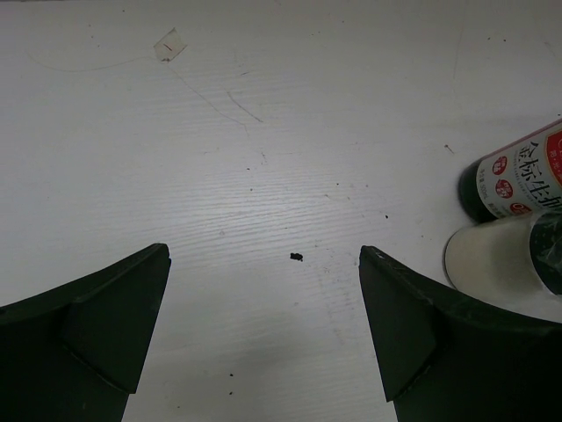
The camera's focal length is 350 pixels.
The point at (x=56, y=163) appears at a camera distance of 0.27 m.
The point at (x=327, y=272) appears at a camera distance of 0.28 m.
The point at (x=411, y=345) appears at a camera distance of 0.09 m.
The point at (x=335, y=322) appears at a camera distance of 0.27 m.
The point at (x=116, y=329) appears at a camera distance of 0.10 m.
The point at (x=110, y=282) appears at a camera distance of 0.10 m.
